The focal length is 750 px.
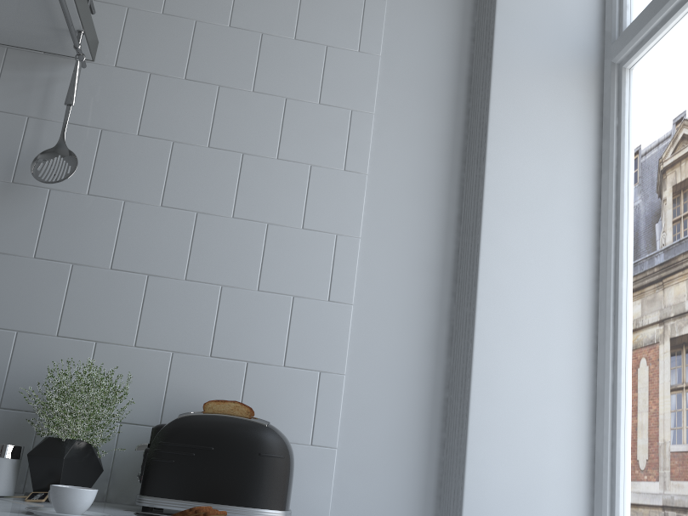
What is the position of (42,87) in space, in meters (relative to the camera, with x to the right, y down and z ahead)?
(-0.71, -0.40, 1.80)

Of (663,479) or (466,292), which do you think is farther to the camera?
(466,292)

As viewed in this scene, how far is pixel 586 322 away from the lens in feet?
5.80

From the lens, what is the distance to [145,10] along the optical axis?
74.9 inches

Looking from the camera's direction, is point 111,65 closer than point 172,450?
No

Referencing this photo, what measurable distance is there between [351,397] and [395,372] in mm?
118

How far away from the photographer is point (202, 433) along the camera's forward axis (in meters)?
1.43

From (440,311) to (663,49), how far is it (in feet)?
2.61

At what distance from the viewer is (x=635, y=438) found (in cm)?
160

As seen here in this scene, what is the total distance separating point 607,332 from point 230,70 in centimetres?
111

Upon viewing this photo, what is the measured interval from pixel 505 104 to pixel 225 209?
0.74 metres

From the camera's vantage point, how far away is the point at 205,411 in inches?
58.9

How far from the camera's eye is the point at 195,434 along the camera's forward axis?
1.43 m

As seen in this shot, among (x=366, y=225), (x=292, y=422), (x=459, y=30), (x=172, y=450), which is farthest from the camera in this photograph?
(x=459, y=30)

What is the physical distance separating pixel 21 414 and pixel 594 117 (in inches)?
60.1

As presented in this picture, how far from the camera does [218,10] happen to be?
6.34ft

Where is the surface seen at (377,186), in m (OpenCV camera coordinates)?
(0.08, -0.18, 1.87)

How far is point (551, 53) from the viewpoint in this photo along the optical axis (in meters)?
1.96

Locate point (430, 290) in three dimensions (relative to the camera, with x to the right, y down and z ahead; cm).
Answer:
(21, 8, 182)

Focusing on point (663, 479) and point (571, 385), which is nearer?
point (663, 479)

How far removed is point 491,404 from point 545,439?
146mm

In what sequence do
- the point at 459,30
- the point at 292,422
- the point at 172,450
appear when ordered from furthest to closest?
1. the point at 459,30
2. the point at 292,422
3. the point at 172,450

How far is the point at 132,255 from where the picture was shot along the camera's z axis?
5.67ft
